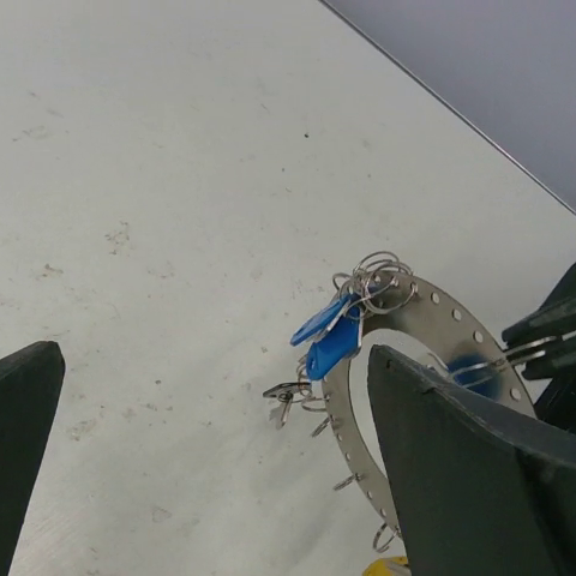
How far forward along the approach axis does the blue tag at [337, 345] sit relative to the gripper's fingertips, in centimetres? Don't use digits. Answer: five centimetres
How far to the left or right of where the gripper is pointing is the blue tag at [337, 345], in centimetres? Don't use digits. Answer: five centimetres to the right
